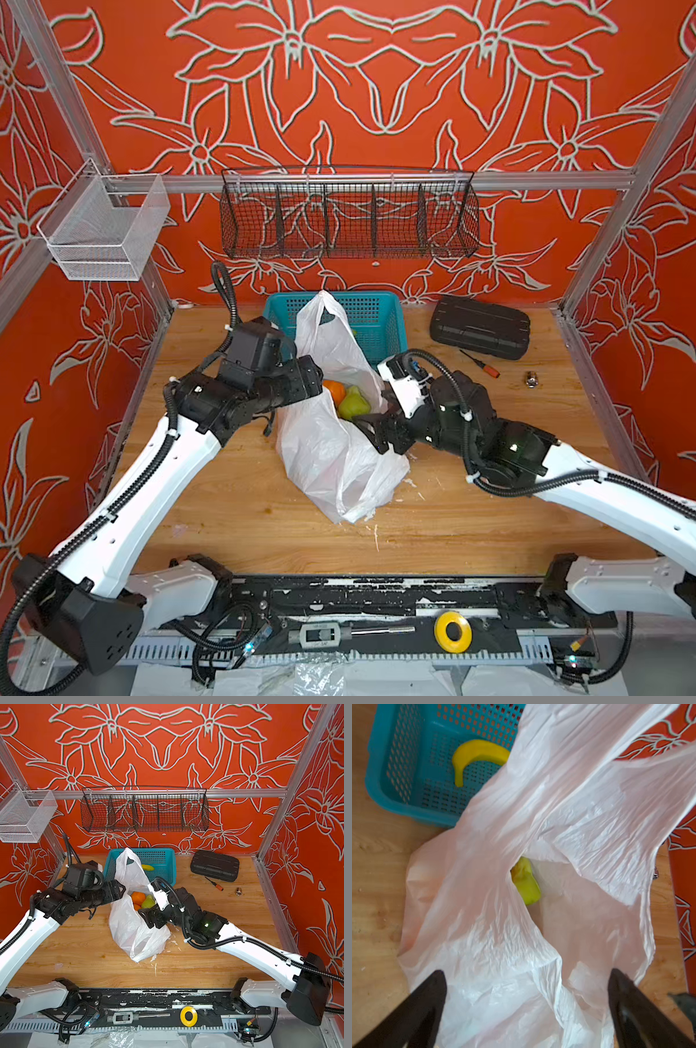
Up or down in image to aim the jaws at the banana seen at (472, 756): Up.
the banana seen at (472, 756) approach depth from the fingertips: 35 cm.
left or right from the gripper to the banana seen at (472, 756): Left.
